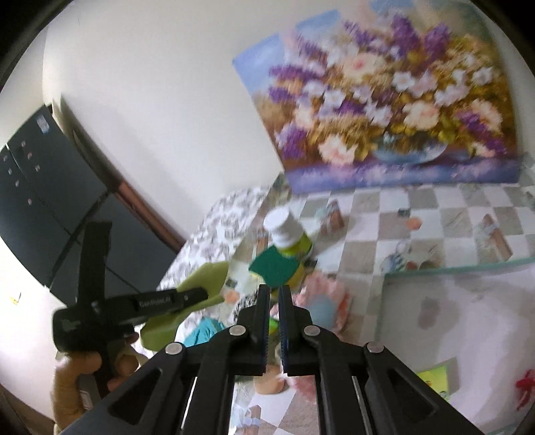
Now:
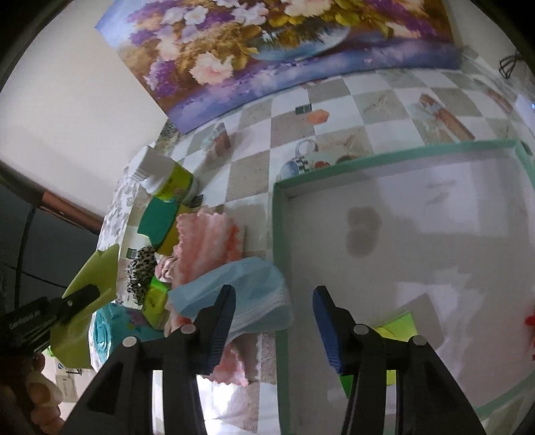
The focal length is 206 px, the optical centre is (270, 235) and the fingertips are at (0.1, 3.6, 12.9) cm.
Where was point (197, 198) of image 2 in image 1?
[311, 261]
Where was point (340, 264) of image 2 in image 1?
[412, 331]
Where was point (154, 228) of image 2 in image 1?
[271, 274]
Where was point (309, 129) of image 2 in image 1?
[407, 233]
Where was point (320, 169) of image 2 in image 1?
[413, 272]
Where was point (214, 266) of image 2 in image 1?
[329, 319]
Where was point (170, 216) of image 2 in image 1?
[290, 270]
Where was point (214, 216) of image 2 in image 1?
[335, 284]
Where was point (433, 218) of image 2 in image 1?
[471, 311]
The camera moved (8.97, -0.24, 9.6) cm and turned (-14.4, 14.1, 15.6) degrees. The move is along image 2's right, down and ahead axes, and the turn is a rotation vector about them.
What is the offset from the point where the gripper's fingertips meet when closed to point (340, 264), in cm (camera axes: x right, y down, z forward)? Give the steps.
Same point in image 1: (412, 331)
Lens distortion: too large to triangulate
Depth by eye: about 16.7 cm
Right of the camera: about 5.9 cm
Down from the camera: about 2.4 cm
From the fingertips = (right, down, depth) - fingertips = (5.9, 2.4, 16.7) - (0.1, 3.6, 12.9) = (5.8, -1.2, 3.8) cm
Between the fingers? no
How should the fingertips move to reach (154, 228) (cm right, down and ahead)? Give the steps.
Same point in image 1: (271, 274)
Lens distortion: too large to triangulate
Depth by eye: about 27.3 cm
Right of the camera: about -17.4 cm
Down from the camera: about -1.1 cm
From the fingertips = (right, down, depth) - fingertips = (-17.4, -1.1, 27.3) - (0.1, 3.6, 12.9) = (-17.5, -4.7, 14.4) cm
Between the fingers? no
